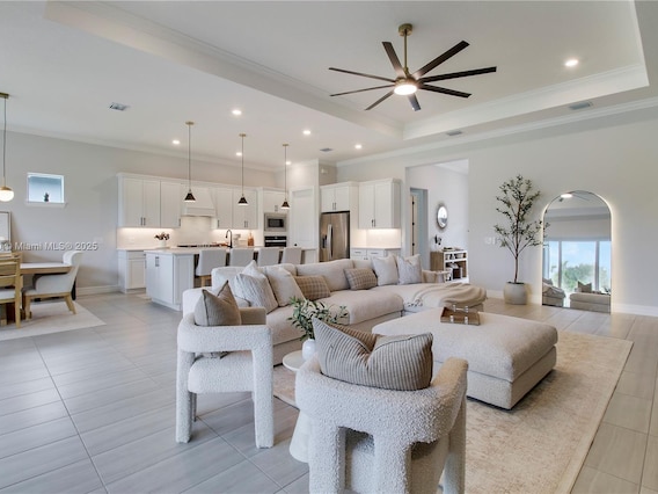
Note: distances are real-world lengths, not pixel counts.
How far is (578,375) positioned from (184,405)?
10.2ft

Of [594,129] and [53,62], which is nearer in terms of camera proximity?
[53,62]

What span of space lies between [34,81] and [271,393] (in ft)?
16.8

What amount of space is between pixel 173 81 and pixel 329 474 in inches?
184

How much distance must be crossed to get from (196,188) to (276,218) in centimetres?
226

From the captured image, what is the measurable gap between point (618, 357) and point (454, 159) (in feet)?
15.4

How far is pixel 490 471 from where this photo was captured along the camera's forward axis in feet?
6.05

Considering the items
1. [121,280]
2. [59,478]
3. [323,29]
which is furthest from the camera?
[121,280]

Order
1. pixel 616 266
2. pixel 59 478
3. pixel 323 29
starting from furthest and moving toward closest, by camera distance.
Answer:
pixel 616 266
pixel 323 29
pixel 59 478

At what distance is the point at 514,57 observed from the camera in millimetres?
4465

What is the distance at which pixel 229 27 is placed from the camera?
378 centimetres

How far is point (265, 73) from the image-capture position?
188 inches

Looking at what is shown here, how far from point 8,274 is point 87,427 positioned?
3480 millimetres

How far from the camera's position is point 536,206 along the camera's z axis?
6.25 m

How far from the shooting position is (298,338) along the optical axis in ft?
11.0

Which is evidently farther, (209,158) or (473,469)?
(209,158)

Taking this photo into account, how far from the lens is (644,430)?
7.41ft

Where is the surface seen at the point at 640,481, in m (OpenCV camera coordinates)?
(1.53, 1.15, 1.80)

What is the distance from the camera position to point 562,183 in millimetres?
6000

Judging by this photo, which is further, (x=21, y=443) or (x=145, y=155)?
(x=145, y=155)

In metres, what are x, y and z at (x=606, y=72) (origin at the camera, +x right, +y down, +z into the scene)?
(3.72, -2.34, 4.91)

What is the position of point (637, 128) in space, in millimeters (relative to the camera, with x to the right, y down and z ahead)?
(4514, -1738, 5369)

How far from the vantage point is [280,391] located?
2.72 meters
